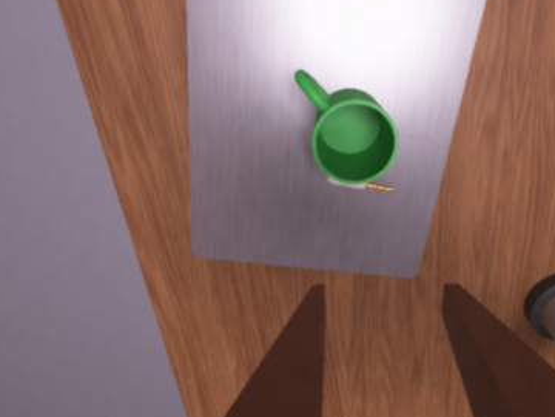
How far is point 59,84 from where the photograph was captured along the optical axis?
4.278ft

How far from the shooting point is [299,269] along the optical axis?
0.430 metres

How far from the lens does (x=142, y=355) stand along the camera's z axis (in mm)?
1779

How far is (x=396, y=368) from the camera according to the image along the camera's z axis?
1.559 ft

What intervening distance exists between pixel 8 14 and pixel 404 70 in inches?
54.44

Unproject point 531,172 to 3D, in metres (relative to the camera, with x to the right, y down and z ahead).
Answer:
(0.274, -0.038, 0.340)

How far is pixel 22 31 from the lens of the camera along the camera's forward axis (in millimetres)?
1250

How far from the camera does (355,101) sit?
0.258 m

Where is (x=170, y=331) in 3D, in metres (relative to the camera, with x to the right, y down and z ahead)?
(-0.126, 0.152, 0.493)

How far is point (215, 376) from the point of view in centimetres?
51.7

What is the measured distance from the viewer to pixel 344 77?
332mm
